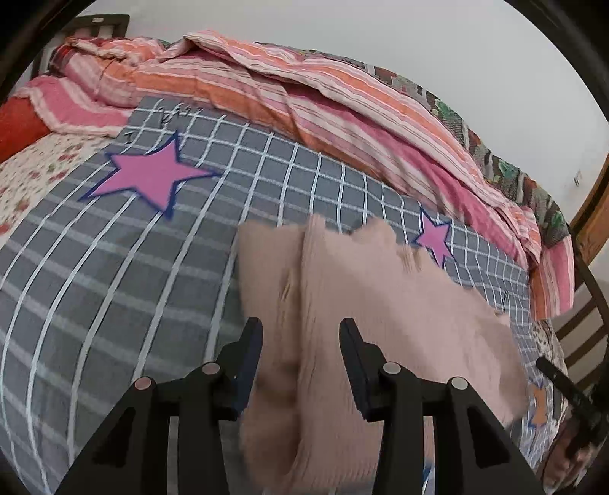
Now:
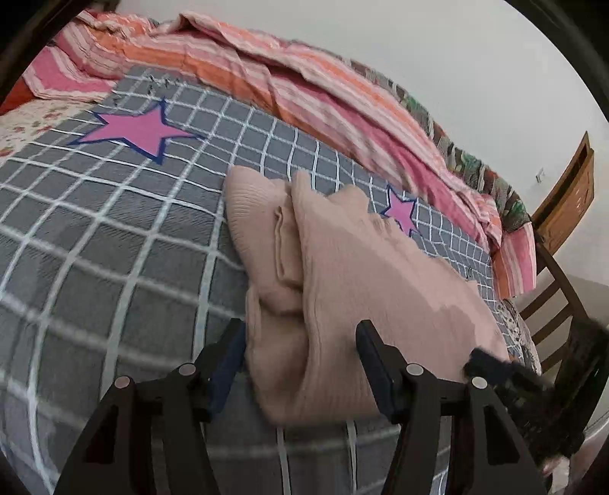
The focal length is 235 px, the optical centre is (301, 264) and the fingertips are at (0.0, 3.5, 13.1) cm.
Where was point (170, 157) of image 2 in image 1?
[181, 207]
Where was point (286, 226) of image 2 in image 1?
[291, 292]
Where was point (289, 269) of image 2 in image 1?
[288, 348]
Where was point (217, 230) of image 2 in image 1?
[223, 298]
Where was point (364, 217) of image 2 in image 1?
[390, 253]
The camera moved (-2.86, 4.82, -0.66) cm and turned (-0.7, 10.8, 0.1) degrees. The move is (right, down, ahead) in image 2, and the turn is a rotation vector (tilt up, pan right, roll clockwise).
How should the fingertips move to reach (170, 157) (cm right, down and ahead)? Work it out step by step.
Match in image 1: (181, 207)
Lens distortion: too large to triangulate
Depth ≈ 19.4 cm
Right of the camera ≈ -13.4 cm
Down from the camera ≈ -10.9 cm
From the fingertips = (right, down, depth) - fingertips = (-13.4, -10.9, 19.4) - (0.0, 3.5, 13.1) = (-13.4, -14.4, 6.3) cm
Between the fingers? no
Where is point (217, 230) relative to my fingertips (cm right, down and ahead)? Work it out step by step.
Match in image 1: (223, 298)
Lens distortion: small
Corrected for the turn = (223, 298) rotated by (0.7, -10.8, -0.1) degrees = (170, 298)
Shift in y = 298 - 230 = 68 px
Pixels from centre = 298 - 264 = 34 px
Depth = (focal length · move down - pixels from centre · move ahead) / shift = (235 · 4.82 - 34 · (-0.66)) / 68 = (1132.7 - (-22.44)) / 68 = 1155.14 / 68 = 17.0 cm
Right of the camera ≈ -6.3 cm
Down from the camera ≈ -2.6 cm
From the fingertips = (right, down, depth) - fingertips = (-6.3, -2.6, 17.0) - (0.0, 3.5, 13.1) = (-6.3, -6.1, 3.9) cm
Between the fingers? no
